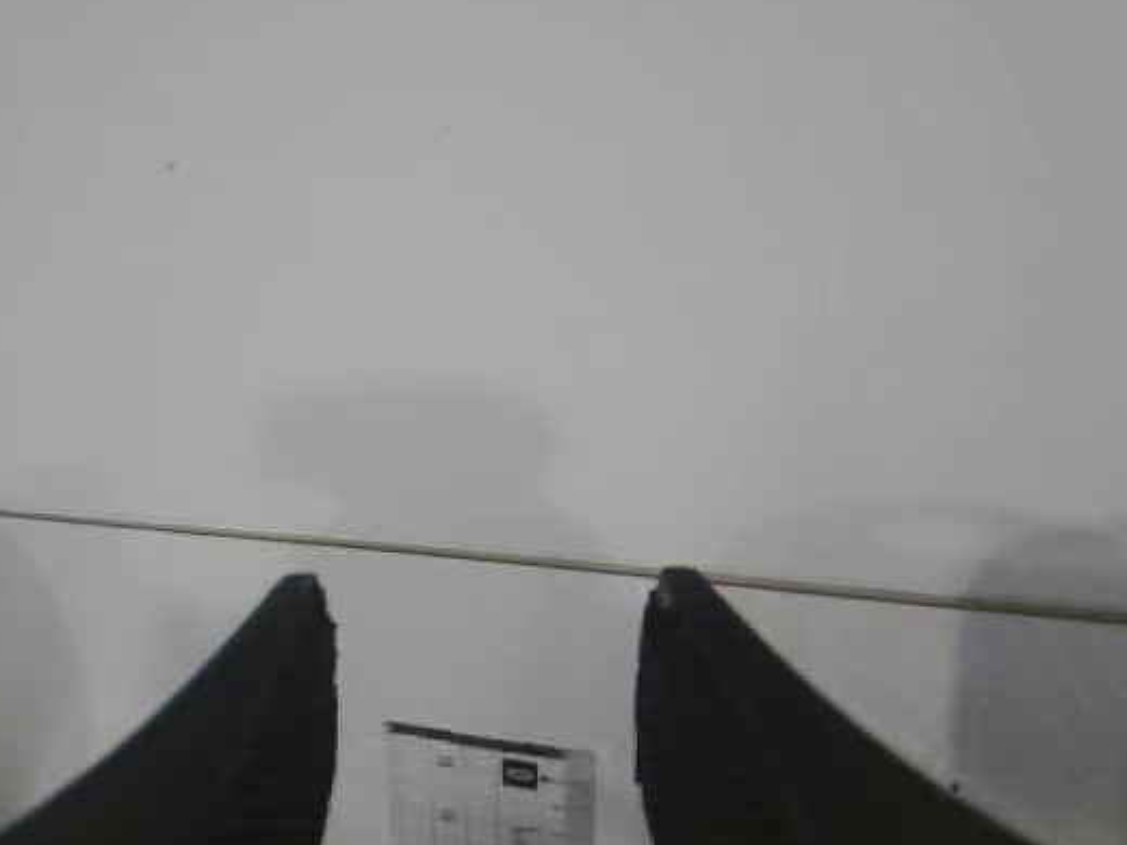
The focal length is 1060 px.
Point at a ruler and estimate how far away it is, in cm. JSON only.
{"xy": [493, 811], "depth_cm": 15.0}
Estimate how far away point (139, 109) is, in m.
0.476
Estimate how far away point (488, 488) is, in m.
0.337
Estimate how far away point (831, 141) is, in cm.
41.1
